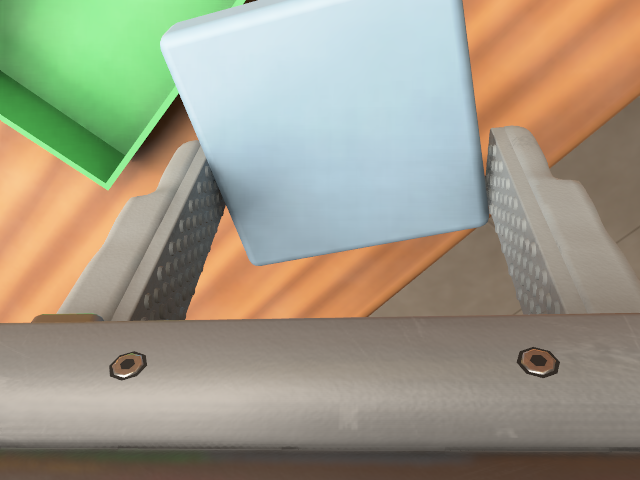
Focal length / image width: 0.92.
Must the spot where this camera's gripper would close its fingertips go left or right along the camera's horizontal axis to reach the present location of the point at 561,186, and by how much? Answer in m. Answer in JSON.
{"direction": "right", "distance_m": 0.043}

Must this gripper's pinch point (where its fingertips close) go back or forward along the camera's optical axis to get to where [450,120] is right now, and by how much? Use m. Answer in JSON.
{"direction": "back", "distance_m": 0.024}

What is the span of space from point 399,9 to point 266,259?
0.075m

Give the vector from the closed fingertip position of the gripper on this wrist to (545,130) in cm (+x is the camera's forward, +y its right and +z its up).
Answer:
(15.2, 11.2, 3.8)

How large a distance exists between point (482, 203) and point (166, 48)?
0.281 ft

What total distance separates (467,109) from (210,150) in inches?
2.48

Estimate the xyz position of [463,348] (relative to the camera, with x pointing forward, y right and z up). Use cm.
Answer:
(7.2, 1.8, -1.3)

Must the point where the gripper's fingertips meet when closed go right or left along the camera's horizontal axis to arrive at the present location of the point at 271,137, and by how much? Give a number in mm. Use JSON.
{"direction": "left", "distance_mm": 21}

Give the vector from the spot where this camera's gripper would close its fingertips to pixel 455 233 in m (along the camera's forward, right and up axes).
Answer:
(0.192, 0.073, -0.016)

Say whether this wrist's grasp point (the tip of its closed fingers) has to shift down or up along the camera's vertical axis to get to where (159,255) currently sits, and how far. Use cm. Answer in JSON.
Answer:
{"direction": "down", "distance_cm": 2.3}

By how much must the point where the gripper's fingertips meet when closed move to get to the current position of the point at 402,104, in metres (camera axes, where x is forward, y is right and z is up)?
(-0.025, 0.011, 0.011)

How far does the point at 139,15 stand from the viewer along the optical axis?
0.948 ft

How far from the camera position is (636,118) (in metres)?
1.154

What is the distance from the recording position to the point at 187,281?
13.3cm

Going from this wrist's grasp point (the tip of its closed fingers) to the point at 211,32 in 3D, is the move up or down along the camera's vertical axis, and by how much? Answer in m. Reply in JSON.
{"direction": "up", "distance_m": 0.026}

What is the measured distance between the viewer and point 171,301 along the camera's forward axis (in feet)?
0.396

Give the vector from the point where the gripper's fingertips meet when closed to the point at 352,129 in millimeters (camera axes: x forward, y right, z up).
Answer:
(-21, -1, 6)

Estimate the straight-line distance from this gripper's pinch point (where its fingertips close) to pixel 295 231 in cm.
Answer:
2.4

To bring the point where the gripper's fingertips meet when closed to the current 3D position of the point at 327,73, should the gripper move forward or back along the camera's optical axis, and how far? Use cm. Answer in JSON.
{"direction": "back", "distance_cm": 2.8}

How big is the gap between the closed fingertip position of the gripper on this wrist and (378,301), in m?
0.237
